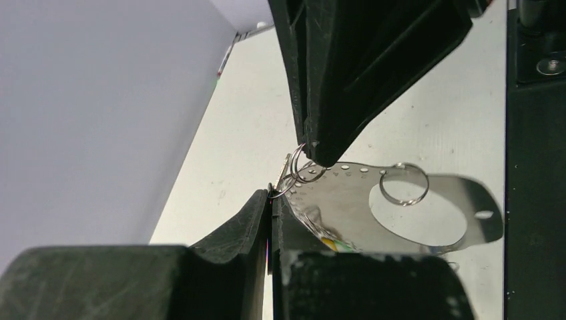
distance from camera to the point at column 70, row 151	24.5 inches
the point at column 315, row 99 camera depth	4.3 inches
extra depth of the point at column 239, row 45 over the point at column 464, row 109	20.3 inches
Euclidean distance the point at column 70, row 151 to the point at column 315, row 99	27.4 inches
